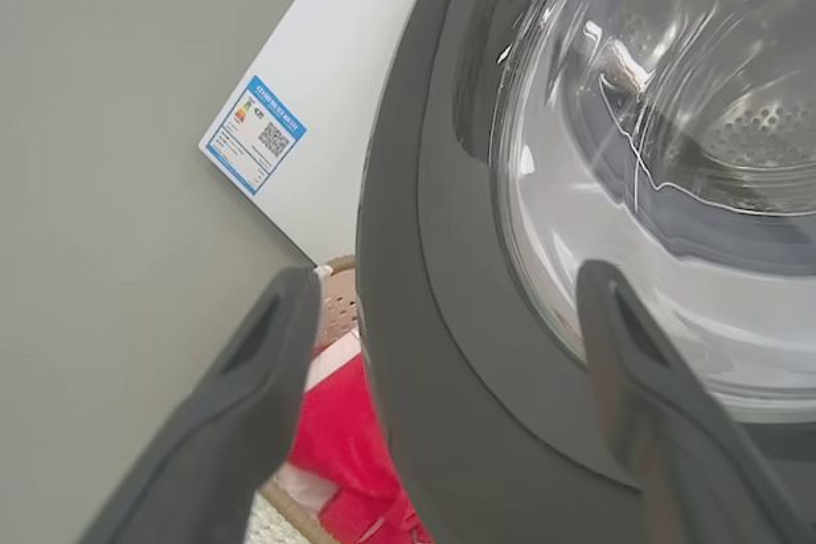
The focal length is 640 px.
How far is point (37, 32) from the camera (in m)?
0.528
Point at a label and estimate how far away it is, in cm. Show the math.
Pixel: (254, 135)
Edge pixels: (225, 114), (282, 159)
Apparent span = √((282 − 225)² + (159 − 114)²) = 73 px
Real span ≈ 6.9 cm
Distance = focal length × real span / apparent span = 640 × 6.9 / 73 = 60.5 cm
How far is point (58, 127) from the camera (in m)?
0.504
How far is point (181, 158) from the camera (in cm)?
57.0
